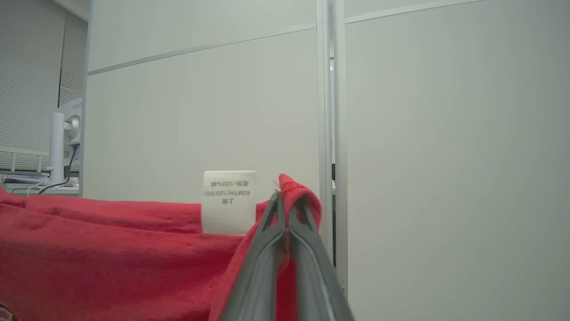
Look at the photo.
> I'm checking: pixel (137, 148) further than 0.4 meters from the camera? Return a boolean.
true
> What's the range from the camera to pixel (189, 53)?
about 0.855 meters
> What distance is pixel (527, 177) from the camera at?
about 0.482 meters
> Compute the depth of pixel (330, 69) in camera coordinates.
about 0.670 meters
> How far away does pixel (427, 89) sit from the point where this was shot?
about 0.573 meters
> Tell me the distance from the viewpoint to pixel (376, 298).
about 0.576 meters
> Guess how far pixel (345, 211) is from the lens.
about 0.630 meters
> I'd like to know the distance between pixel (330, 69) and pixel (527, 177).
about 0.571 meters
